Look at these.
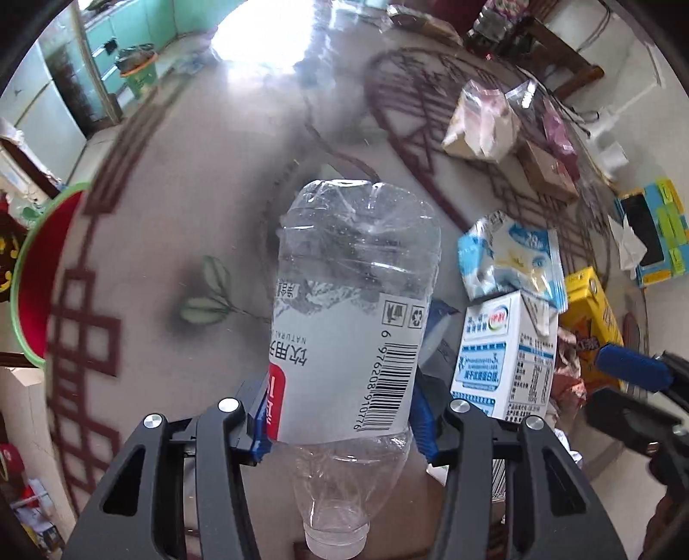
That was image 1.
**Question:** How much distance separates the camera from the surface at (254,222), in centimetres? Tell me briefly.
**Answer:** 14.8 cm, roughly.

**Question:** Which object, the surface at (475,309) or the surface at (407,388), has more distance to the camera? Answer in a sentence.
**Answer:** The surface at (475,309) is the more distant one.

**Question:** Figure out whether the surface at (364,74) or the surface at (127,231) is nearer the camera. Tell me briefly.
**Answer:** the surface at (127,231)

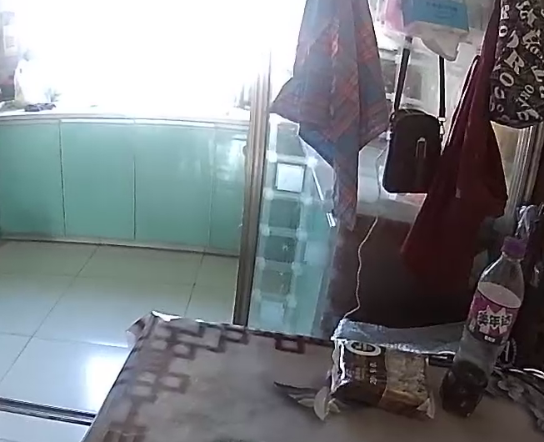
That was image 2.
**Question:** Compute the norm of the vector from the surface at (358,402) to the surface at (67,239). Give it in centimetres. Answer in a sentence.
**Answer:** I get 247.8 cm.

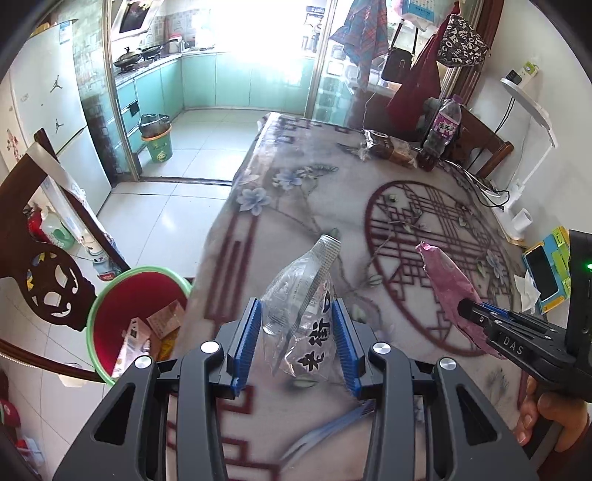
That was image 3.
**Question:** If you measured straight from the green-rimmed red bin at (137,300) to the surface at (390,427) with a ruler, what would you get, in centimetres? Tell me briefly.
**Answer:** Approximately 49.4 cm.

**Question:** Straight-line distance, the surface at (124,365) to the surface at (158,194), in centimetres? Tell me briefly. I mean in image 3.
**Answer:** ~139.9 cm

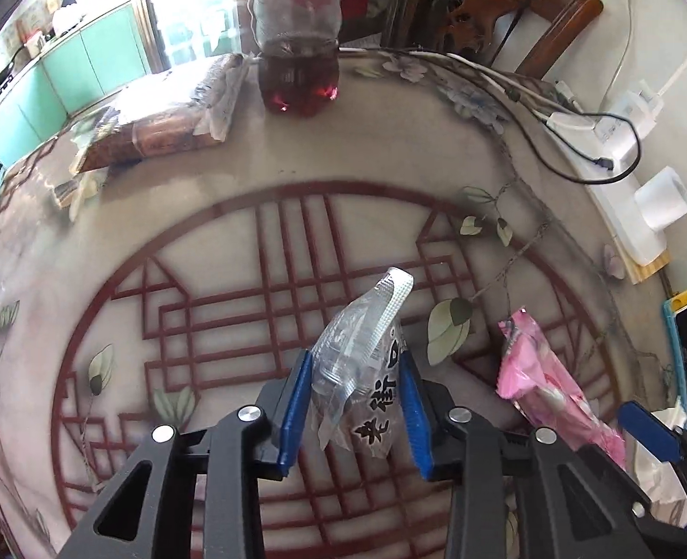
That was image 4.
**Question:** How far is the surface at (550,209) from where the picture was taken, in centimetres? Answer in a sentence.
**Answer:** That's 19.7 cm.

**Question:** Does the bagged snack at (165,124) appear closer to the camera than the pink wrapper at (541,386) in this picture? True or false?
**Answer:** false

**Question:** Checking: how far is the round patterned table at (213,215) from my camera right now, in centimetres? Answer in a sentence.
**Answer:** I'd say 16.8 cm.

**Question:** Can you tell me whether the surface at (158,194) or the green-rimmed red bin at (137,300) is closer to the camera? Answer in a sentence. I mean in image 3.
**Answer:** The nearer one is the green-rimmed red bin at (137,300).

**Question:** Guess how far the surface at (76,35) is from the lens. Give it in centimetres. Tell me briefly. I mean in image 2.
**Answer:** Approximately 283.8 cm.

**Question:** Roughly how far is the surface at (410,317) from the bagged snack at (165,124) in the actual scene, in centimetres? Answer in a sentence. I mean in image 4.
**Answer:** They're about 21.1 cm apart.

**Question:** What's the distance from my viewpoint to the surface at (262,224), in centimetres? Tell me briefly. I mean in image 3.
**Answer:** Estimated at 35.2 cm.

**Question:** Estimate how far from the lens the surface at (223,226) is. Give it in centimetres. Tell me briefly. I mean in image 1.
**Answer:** Maybe 14.3 cm.

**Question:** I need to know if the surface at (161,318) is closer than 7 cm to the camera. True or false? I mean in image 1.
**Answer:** false

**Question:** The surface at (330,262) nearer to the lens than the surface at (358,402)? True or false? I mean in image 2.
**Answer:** false

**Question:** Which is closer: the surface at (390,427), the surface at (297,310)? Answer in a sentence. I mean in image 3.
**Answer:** The surface at (390,427) is in front.

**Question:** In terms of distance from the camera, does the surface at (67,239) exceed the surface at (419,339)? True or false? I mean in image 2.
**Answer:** true

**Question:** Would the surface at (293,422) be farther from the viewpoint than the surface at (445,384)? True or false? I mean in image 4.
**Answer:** false

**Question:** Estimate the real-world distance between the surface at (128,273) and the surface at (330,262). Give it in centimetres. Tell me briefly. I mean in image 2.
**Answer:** About 146.6 cm, straight-line.

